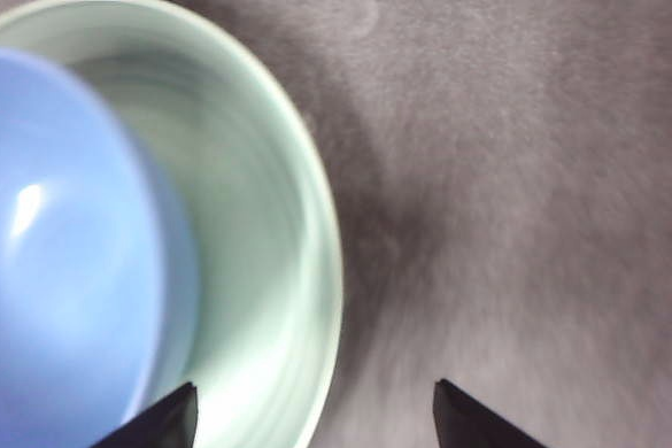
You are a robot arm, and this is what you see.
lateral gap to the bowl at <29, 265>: Left 11 cm.
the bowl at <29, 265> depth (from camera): 21 cm.
